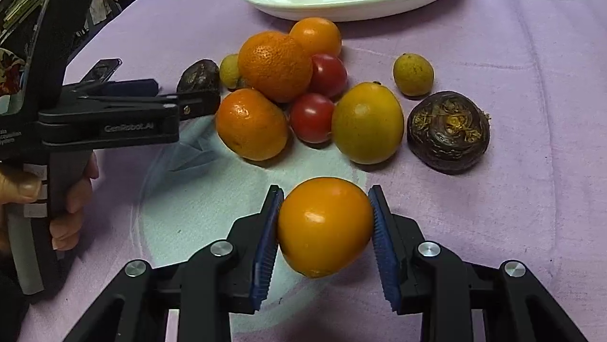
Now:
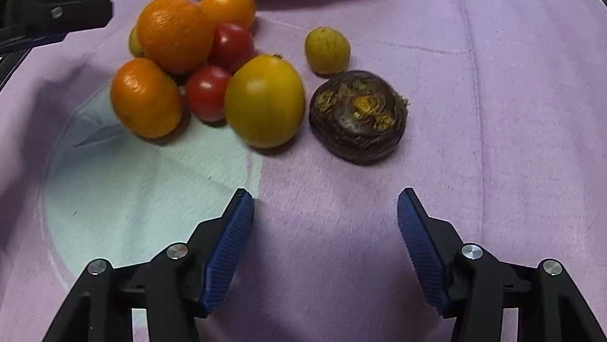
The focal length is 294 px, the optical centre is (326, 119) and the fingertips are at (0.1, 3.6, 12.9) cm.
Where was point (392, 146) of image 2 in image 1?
[479, 156]
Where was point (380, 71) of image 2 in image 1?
[460, 90]
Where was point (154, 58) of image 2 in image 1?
[259, 89]
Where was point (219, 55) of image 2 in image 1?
[318, 83]
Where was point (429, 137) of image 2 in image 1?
[507, 146]
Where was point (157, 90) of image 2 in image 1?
[268, 117]
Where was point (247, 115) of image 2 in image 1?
[357, 136]
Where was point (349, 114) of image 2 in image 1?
[443, 130]
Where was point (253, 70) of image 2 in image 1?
[357, 96]
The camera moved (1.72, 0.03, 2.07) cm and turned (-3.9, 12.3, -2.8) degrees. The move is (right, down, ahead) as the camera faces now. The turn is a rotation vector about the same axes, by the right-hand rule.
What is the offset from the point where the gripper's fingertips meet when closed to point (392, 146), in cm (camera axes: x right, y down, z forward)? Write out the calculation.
Same point in image 1: (479, 156)
Lens distortion: too large to triangulate
Depth ≈ 12.6 cm
Right of the camera = (x - centre x) * depth / focal length = (392 - 326) * 12.6 / 294 = 2.8 cm
Down from the camera = (y - centre y) * depth / focal length = (146 - 119) * 12.6 / 294 = 1.2 cm
From the fingertips = (right, down, depth) - fingertips = (2.8, 1.2, 12.6) - (0.1, 3.6, 12.9) = (2.7, -2.4, -0.3) cm
If I closed now, would that point be between the fingertips? no
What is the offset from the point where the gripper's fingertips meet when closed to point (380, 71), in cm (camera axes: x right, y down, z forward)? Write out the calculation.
Same point in image 1: (460, 90)
Lens distortion: too large to triangulate
Depth ≈ 17.4 cm
Right of the camera = (x - centre x) * depth / focal length = (380 - 326) * 17.4 / 294 = 3.2 cm
Down from the camera = (y - centre y) * depth / focal length = (71 - 119) * 17.4 / 294 = -2.8 cm
From the fingertips = (right, down, depth) - fingertips = (3.2, -2.8, 17.4) - (0.1, 3.6, 12.9) = (3.1, -6.4, 4.5) cm
If I closed now, would that point be between the fingertips? no
